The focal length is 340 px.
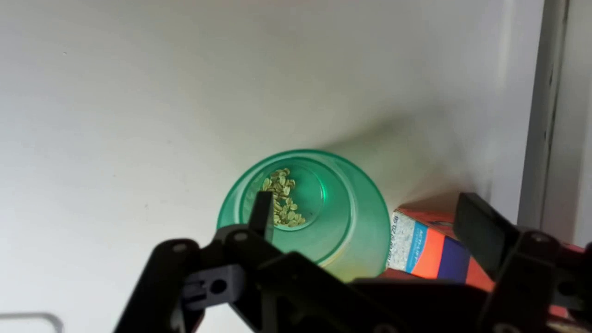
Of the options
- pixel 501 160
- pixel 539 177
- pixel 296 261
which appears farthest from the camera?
pixel 539 177

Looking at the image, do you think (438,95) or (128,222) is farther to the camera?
(438,95)

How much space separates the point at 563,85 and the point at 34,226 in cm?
53.5

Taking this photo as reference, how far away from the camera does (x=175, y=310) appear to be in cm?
8.3

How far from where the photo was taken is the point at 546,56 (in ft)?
1.291

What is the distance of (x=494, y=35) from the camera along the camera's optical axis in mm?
324

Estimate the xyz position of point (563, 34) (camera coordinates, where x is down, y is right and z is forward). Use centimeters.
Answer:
(-14.8, 29.3, 37.6)

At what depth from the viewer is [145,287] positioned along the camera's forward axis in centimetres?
9.0

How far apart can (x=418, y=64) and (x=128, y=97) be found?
10.05 inches

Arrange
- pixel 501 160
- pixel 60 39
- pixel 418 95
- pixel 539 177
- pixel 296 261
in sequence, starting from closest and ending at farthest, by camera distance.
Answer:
pixel 296 261, pixel 60 39, pixel 418 95, pixel 501 160, pixel 539 177

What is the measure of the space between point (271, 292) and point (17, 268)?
0.290 metres

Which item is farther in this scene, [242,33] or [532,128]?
[532,128]

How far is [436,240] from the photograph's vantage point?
0.255 metres

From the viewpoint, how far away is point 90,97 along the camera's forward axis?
0.270 m

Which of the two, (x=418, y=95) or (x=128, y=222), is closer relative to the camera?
(x=128, y=222)

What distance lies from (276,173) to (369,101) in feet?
0.354

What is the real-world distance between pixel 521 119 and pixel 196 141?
31.4cm

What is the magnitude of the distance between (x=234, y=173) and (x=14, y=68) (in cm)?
18.4

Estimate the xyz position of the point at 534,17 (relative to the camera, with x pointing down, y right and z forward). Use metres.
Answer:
(-0.145, 0.228, 0.328)

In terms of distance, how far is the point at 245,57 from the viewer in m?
0.287

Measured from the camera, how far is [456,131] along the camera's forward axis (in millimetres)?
328

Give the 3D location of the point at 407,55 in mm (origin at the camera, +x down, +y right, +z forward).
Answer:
(-103, 100, 312)

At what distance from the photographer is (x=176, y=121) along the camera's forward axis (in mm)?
283
